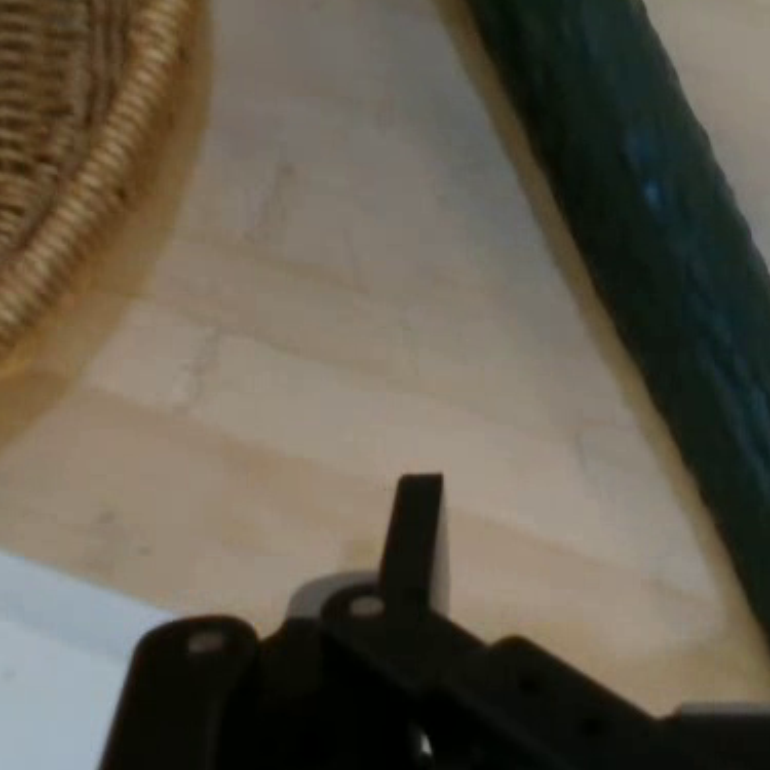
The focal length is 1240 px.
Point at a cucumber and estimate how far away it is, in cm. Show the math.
Location: (682, 282)
Edges: (604, 304), (750, 234)
Size in pixels = √((750 - 604)² + (304 - 234)²) = 162 px
Actual size ≈ 3.8 cm
Depth = focal length · actual size / size in pixels = 1240 · 3.8 / 162 = 29.1 cm
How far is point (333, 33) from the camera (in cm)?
32.9
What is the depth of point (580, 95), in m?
0.285
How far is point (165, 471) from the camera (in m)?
0.312
